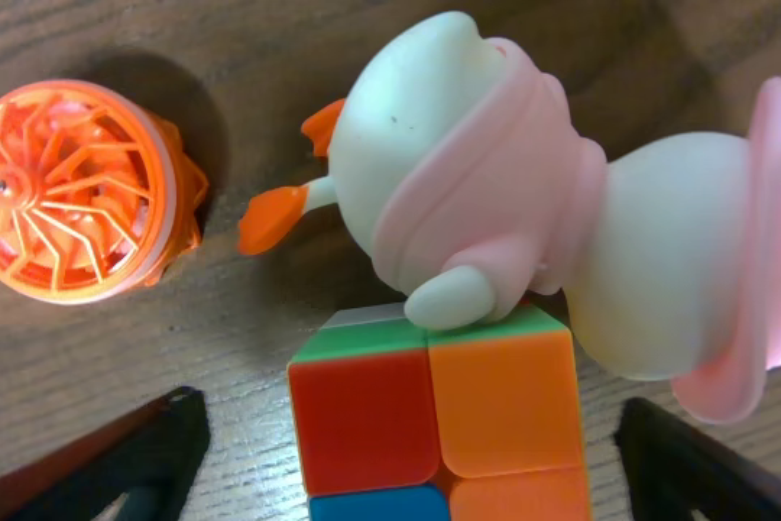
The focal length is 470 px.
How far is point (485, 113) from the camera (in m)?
0.079
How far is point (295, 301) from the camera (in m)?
0.131
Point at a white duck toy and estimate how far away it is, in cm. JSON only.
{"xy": [700, 239], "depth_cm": 8.0}
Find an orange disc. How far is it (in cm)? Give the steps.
Pixel: (81, 187)
Edges: (14, 90), (131, 286)
Apparent span = sqrt((131 - 14)^2 + (286 - 90)^2) = 228 px
Real span ≈ 5.2 cm
Depth = focal length * real span / apparent span = 470 * 5.2 / 228 = 10.7 cm
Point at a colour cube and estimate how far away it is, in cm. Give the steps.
Pixel: (437, 413)
Edges: (294, 412), (579, 412)
Apparent span = 579 - 294 = 285 px
Real span ≈ 4.9 cm
Depth = focal length * real span / apparent span = 470 * 4.9 / 285 = 8.1 cm
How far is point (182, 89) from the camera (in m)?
0.128
